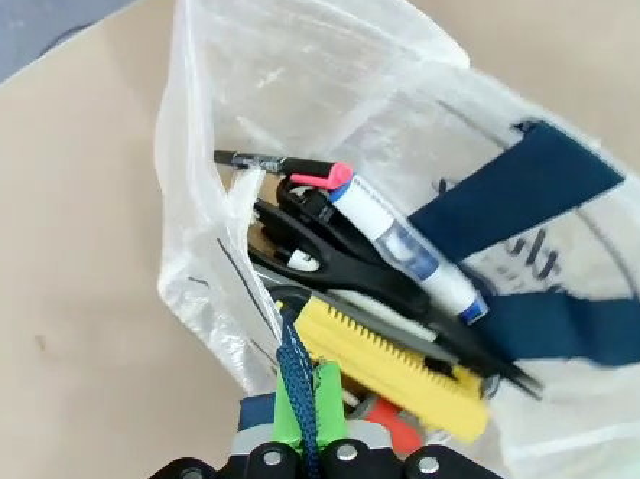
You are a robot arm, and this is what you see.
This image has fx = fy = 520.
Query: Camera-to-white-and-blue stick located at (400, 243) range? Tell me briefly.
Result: About 0.248 metres.
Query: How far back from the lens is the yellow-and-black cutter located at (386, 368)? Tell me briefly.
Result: I'd say 0.235 metres.
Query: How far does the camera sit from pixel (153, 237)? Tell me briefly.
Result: The depth is 0.353 metres.
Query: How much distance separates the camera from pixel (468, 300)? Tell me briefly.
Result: I'd say 0.259 metres.
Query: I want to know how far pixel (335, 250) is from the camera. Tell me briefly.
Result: It's roughly 0.251 metres from the lens.
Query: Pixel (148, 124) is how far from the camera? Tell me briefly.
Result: 0.362 metres or so.
